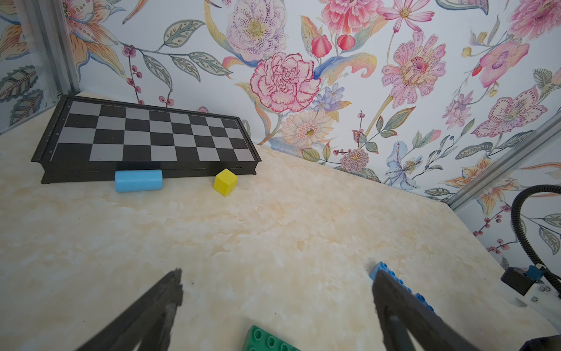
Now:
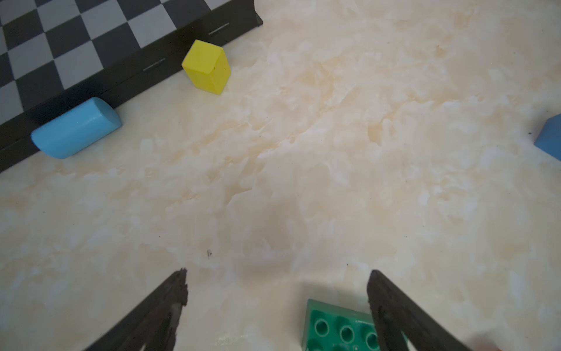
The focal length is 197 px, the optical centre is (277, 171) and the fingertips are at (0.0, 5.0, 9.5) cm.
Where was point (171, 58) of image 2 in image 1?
[207, 170]
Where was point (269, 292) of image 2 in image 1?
[224, 319]
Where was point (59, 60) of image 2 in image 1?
[153, 147]
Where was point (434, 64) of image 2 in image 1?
[330, 224]
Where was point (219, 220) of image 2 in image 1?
[205, 263]
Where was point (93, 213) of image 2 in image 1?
[118, 232]
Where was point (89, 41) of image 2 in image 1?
[173, 146]
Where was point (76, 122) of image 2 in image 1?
[145, 177]
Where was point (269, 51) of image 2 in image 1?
[256, 187]
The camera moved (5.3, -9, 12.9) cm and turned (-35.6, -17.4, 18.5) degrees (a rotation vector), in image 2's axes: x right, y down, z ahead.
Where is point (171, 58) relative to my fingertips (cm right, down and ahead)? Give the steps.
Match in image 1: (207, 170)
Lens distortion: small
With the camera's turn undone = (207, 170) rotated by (35.6, 17.4, -18.5) degrees = (245, 53)
Parallax in x = 245 - 171 = 74 px
Pixels from centre = 245 - 277 = -32 px
Depth = (focal length * move right - pixels from centre * move ahead) / parallax = (197 * 5.3 - (-32) * 12.9) / 74 = (1044.1 - (-412.8)) / 74 = 1456.9 / 74 = 19.7 cm
Right of the camera ≈ -10.7 cm
Down from the camera ≈ -10.6 cm
Offset = (right, down, depth) - fingertips = (-10.7, -10.6, 19.7) - (0.0, 5.0, 9.5) = (-10.7, -15.6, 10.2) cm
Is that point where the fingertips would close? no
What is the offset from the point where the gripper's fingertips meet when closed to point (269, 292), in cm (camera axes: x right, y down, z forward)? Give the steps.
Match in image 1: (224, 319)
Lens distortion: small
With the camera's turn undone = (224, 319) rotated by (35.6, 17.4, -18.5) degrees = (312, 174)
Parallax in y = 174 - 292 = -118 px
Pixels from centre = 174 - 171 = 3 px
Depth = (focal length * move down - pixels from centre * move ahead) / parallax = (197 * (-9) - 3 * 12.9) / (-118) = (-1773 - 38.7) / (-118) = -1811.7 / (-118) = 15.4 cm
Right of the camera ≈ -0.7 cm
Down from the camera ≈ 8.9 cm
Offset = (right, down, depth) - fingertips = (-0.7, 8.9, 15.4) - (0.0, 5.0, 9.5) = (-0.7, 3.9, 5.9) cm
Is that point where the fingertips would close? no
